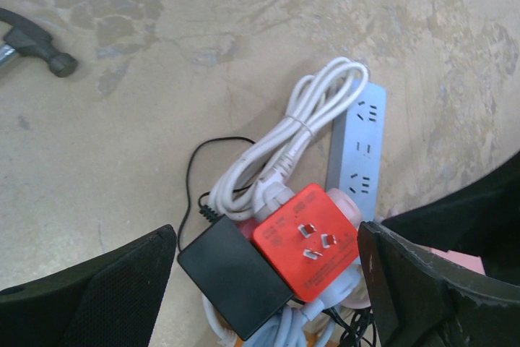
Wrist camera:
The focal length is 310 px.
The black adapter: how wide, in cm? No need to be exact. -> 4 centimetres
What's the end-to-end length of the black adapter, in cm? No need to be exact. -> 7 centimetres
